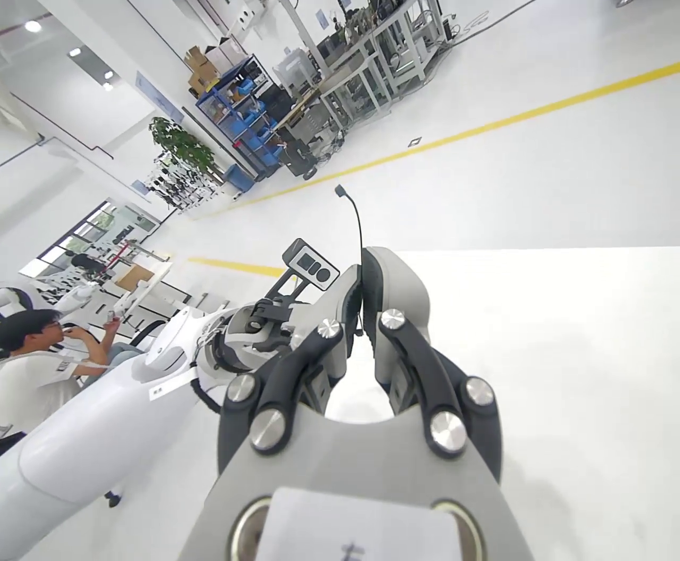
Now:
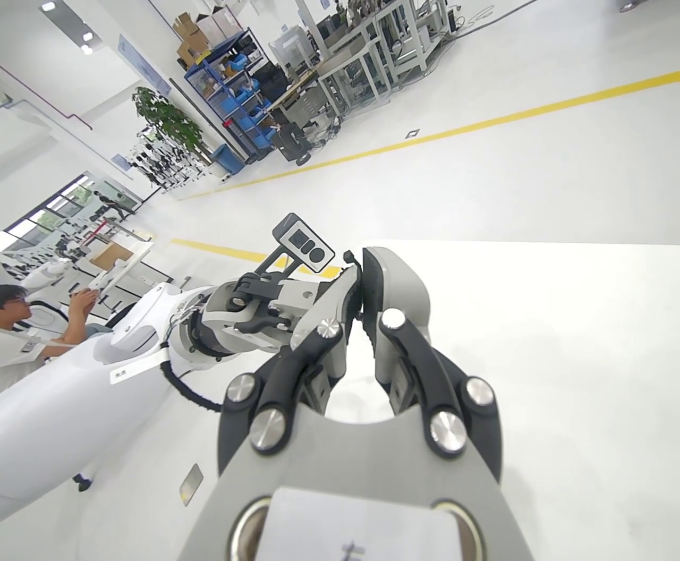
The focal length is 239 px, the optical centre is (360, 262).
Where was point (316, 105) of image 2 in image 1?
[320, 121]
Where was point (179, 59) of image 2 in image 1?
[191, 89]
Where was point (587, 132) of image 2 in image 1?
[591, 129]
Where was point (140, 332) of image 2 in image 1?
[170, 353]
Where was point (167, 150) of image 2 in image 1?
[182, 173]
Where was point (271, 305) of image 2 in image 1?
[283, 326]
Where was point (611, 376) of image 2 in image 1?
[611, 379]
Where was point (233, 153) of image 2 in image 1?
[243, 172]
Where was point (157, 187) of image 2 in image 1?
[173, 208]
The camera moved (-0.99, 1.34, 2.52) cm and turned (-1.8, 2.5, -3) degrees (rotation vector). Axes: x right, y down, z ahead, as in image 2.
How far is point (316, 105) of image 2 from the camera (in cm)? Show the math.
Match in image 1: (320, 121)
Lens distortion: small
Without the rotation = (320, 121) rotated by (1.8, -2.5, 3) degrees = (316, 107)
Shift in y = 107 − 105 = 2 px, too small to triangulate
Estimated depth ≈ 367.4 cm
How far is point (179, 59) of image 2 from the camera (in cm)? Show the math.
Match in image 1: (191, 89)
Lens distortion: small
Without the rotation = (191, 89) rotated by (1.8, -2.5, 3) degrees = (181, 62)
Shift in y = 62 − 59 = 3 px, too small to triangulate
Estimated depth ≈ 390.1 cm
